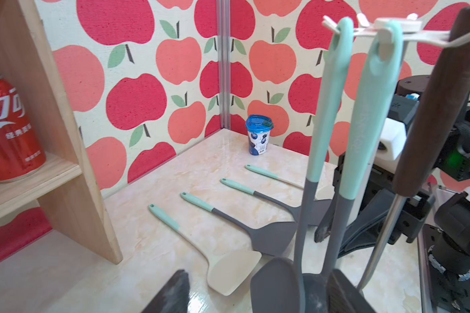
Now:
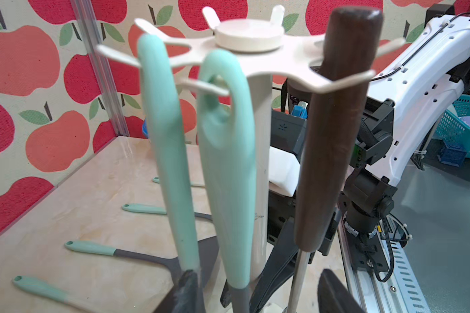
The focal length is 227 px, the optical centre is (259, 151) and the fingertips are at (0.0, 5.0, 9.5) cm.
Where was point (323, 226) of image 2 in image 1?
[419, 172]
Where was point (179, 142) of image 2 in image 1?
[343, 80]
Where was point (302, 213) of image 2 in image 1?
[406, 157]
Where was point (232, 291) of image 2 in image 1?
[340, 205]
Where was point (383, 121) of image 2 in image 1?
out of view
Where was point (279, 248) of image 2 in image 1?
[368, 208]
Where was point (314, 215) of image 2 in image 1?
[417, 158]
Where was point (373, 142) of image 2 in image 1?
out of view
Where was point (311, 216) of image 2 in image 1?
[415, 159]
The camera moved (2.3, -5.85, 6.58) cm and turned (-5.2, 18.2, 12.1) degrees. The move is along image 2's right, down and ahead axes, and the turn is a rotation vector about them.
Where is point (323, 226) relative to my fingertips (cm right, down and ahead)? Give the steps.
Same point in image 1: (419, 172)
Lens distortion: small
With the camera's turn undone = (419, 172) rotated by (5.2, -18.2, -12.1) degrees = (328, 128)
Disparity in y = 128 − 226 = -98 px
Pixels from centre = 128 − 151 = -23 px
Depth = (focal length × move down − pixels from centre × move ahead) / disparity = (227 × (-5.85) − (-23) × 6.58) / (-98) = (-1327.95 − (-151.34)) / (-98) = -1176.61 / (-98) = 12.0 cm
Right of the camera ≈ 3.4 cm
Down from the camera ≈ 3.7 cm
From the fingertips = (right, down, depth) − fingertips = (3.4, 3.7, 12.0) − (0.0, 5.0, 9.5) = (3.4, -1.3, 2.5) cm
If I closed now, would that point be between the fingertips? no
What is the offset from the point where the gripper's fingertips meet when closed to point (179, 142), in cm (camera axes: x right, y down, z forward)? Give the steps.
Same point in image 1: (343, 80)
Lens distortion: small, but non-square pixels can throw off triangulation
Depth by eye ≈ 8.1 cm
Right of the camera = (x − centre x) × depth / focal length = (179 − 259) × 8.1 / 227 = -2.9 cm
Down from the camera = (y − centre y) × depth / focal length = (142 − 151) × 8.1 / 227 = -0.3 cm
From the fingertips = (right, down, depth) − fingertips = (-2.9, -0.3, 8.1) − (0.0, 5.0, 9.5) = (-2.9, -5.3, -1.4) cm
If I closed now, would that point be between the fingertips? no
